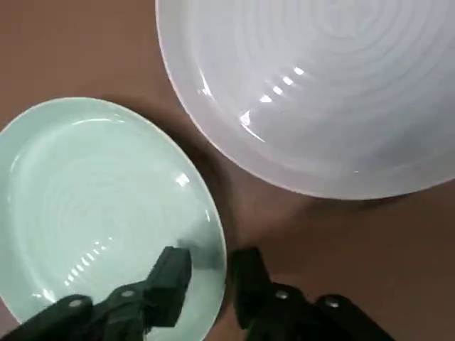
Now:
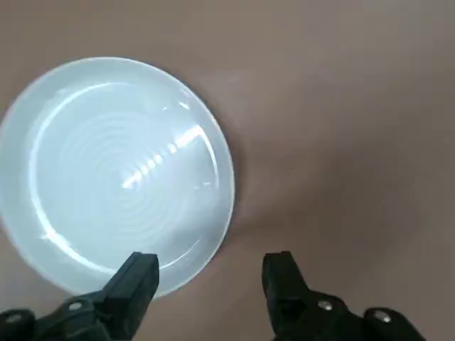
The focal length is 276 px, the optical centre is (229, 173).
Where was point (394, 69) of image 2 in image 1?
out of view
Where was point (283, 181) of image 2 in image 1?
out of view
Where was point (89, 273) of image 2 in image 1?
[292, 165]
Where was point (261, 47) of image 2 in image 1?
out of view
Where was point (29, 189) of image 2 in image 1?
[195, 47]
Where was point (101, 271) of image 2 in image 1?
[309, 163]
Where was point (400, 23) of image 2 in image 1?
out of view
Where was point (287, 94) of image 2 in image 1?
out of view
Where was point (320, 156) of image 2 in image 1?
out of view
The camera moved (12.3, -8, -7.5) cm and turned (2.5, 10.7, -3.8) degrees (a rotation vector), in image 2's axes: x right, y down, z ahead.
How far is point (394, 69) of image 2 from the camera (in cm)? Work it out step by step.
Match in image 1: out of view, so can't triangulate
Estimated depth ≈ 19.8 cm
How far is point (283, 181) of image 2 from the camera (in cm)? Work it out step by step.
Match in image 1: out of view, so can't triangulate
Estimated depth ≈ 21.3 cm
